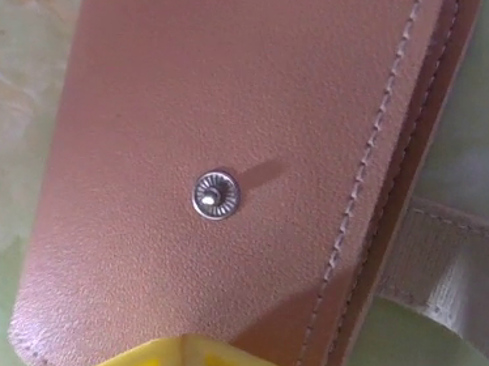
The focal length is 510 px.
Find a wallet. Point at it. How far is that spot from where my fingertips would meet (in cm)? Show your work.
Where the fingertips would meet: at (181, 360), depth ≈ 9.3 cm
Wallet: at (266, 55), depth ≈ 8.7 cm
Forward = object depth − fingertip depth = 8.7 − 9.3 = -0.6 cm
Right of the fingertips ≈ 1.4 cm
Down from the fingertips ≈ -5.5 cm
Distance = √(forward² + right² + down²) = √((-0.6)² + 1.4² + (-5.5)²) = 5.7 cm
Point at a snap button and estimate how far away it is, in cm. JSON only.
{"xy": [216, 196], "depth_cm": 9.1}
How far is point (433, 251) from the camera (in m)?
0.090
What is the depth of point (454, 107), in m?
0.098
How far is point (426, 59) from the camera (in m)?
0.087
